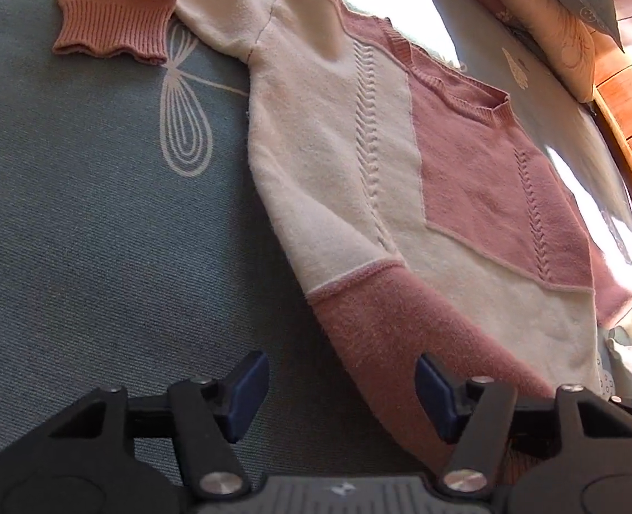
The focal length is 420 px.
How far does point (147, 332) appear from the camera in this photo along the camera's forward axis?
17.3 centimetres

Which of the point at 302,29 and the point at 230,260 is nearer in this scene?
the point at 230,260

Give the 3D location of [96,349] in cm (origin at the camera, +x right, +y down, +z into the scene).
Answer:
(-9.5, 3.9, 15.8)

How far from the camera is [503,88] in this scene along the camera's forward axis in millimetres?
570

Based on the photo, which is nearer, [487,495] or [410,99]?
[487,495]

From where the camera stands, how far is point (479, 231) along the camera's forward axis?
13.35 inches

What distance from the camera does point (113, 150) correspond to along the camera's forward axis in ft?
0.637

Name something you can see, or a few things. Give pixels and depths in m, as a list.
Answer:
- bed [42, 194]: 0.166 m

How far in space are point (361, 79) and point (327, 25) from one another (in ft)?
0.206

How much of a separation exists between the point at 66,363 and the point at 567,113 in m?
1.021

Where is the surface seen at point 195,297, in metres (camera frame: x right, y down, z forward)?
(-0.058, 0.019, 0.192)

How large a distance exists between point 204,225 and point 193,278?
0.100 feet

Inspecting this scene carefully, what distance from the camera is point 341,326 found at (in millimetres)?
184

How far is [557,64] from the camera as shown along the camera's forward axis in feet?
2.905

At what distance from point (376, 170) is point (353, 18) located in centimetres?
21.5

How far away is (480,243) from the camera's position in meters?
0.331

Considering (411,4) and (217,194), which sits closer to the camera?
(217,194)

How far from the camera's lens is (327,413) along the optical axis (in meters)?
0.205
